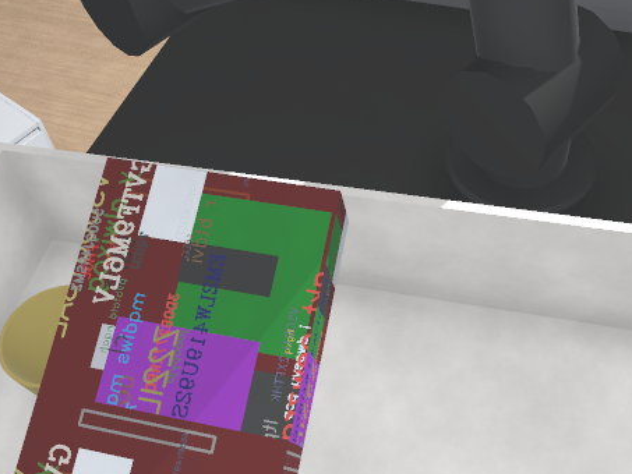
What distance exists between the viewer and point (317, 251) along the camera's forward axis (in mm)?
505

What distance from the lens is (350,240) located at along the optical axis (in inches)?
24.81

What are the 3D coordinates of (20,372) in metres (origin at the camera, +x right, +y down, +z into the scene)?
(-0.217, 0.100, 0.589)

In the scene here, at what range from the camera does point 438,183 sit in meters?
0.75

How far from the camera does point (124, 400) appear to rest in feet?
1.61

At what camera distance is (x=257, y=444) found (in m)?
0.47

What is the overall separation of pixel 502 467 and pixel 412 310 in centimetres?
14.8

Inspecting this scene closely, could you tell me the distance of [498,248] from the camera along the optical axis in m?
0.59

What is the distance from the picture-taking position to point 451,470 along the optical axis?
22.57 inches

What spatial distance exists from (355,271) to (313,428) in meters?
0.14

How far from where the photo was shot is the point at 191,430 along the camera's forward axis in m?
0.48

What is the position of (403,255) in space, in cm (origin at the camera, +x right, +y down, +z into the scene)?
(6.9, 1.5, 62.9)

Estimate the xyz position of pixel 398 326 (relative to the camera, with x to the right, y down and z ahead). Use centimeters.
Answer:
(6.7, 7.3, 65.1)

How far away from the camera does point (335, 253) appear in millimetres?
533
